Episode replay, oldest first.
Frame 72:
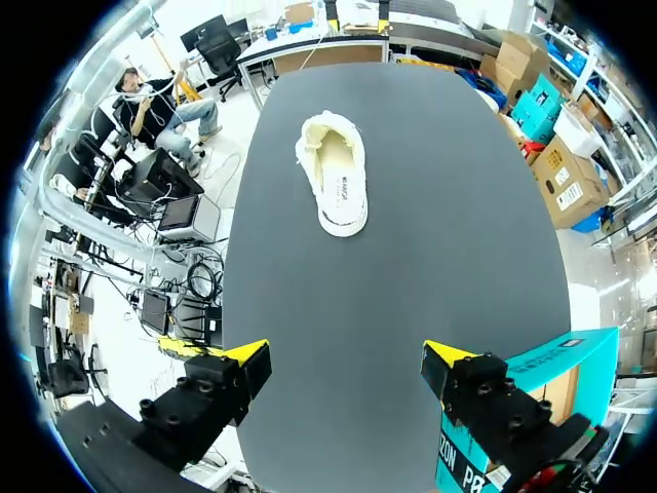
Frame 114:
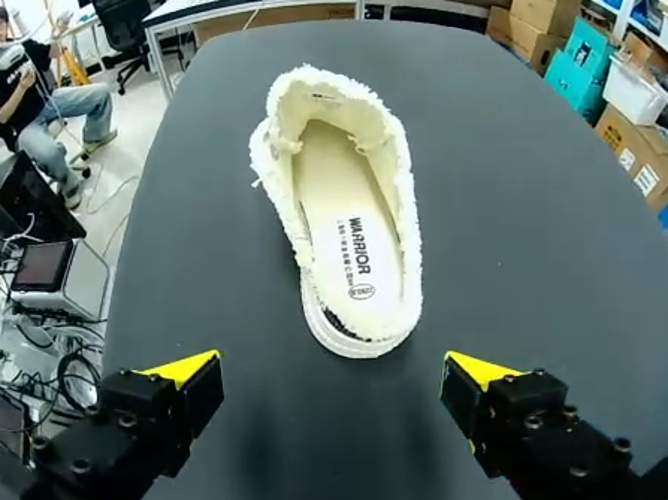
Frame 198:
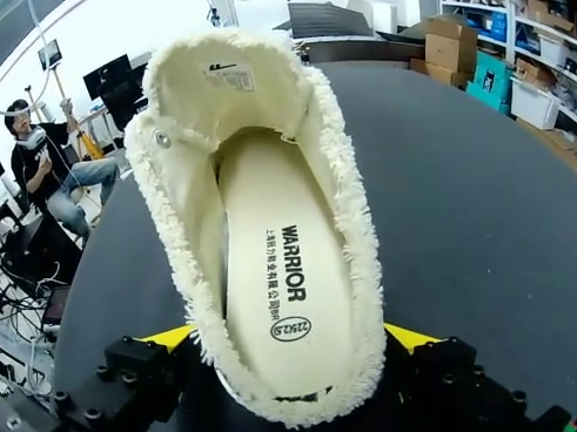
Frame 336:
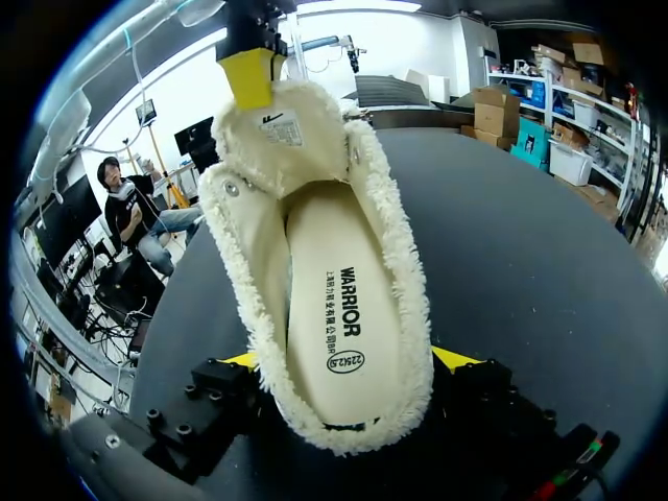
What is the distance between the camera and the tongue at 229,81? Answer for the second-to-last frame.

Approx. 0.103 metres.

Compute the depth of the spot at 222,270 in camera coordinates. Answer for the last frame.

Approx. 0.192 metres.

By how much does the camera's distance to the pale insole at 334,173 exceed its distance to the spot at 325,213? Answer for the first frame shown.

Approx. 0.049 metres.

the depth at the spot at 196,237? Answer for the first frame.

Approx. 0.998 metres.

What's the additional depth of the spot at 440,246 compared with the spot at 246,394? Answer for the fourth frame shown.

Approx. 0.111 metres.

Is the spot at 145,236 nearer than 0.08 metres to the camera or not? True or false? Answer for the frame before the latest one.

False.

